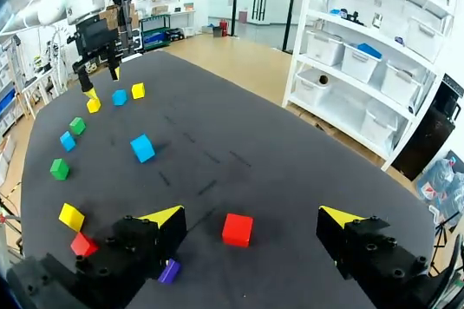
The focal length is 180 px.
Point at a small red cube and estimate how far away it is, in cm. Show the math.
Location: (238, 228)
Edge pixels: (222, 227), (251, 233)
Apparent size = √((251 − 222)² + (233 − 227)²) = 30 px
Real size ≈ 3.2 cm
Distance = focal length × real size / apparent size = 180 × 3.2 / 30 = 19.2 cm
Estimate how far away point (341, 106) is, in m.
1.559
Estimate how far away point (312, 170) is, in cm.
29.9
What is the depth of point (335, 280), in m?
0.171
